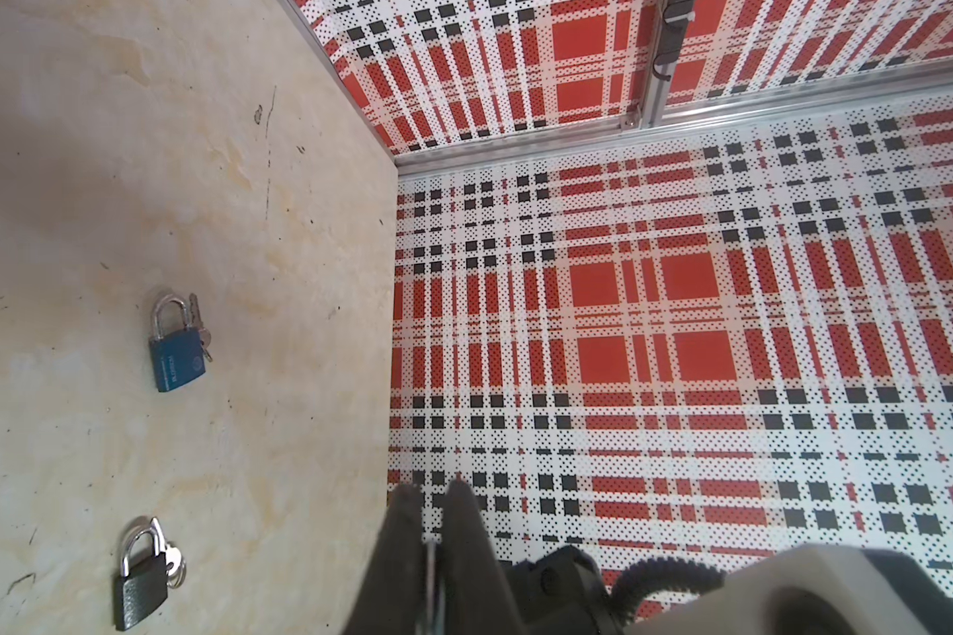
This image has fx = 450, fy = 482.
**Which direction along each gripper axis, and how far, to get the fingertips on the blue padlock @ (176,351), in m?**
In the end effector's own frame, reaching the blue padlock @ (176,351) takes a move of 0.181 meters to the left, 0.116 meters down and 0.201 meters forward.

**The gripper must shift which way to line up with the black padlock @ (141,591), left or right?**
Hmm, left.

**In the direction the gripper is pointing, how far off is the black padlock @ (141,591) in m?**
Something like 0.106 meters.

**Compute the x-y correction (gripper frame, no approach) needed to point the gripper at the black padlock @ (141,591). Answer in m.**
It's 0.183 meters to the left and 0.219 meters down in the gripper's frame.

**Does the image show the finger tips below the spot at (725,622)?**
No.

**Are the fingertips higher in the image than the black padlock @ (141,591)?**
Yes.

